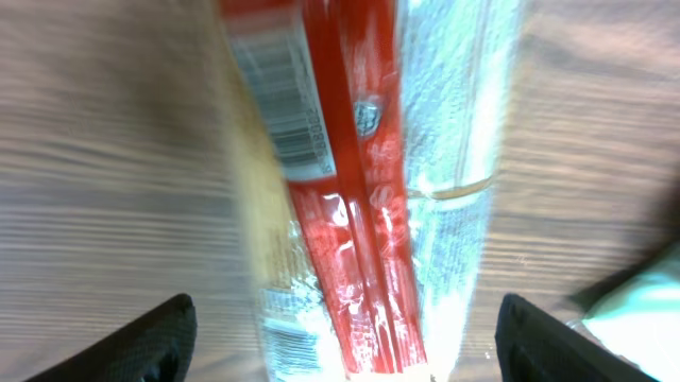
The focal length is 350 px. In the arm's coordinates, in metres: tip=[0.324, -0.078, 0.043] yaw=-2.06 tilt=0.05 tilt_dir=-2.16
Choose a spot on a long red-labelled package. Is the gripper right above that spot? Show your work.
Long red-labelled package: pixel (312, 46)
Spot straight below the gripper: (336, 290)
Error right in the picture ~ -0.005 m
Error up in the picture ~ 0.067 m
Picture right, in the arm's axes = (cos(yaw), sin(yaw)) = (cos(-2.06), sin(-2.06)) = (-0.470, -0.883)
Picture up, in the arm's axes = (-sin(yaw), cos(yaw)) = (0.883, -0.470)
Move = error right * picture right + error up * picture up = -0.005 * (-0.470, -0.883) + 0.067 * (0.883, -0.470) = (0.062, -0.027) m
New position = tip + move = (0.324, -0.078) + (0.062, -0.027) = (0.386, -0.105) m
Length of the move = sqrt(0.062**2 + (-0.027)**2) = 0.068 m
Lined up (within 0.02 m)? 0.068 >= 0.02, so no
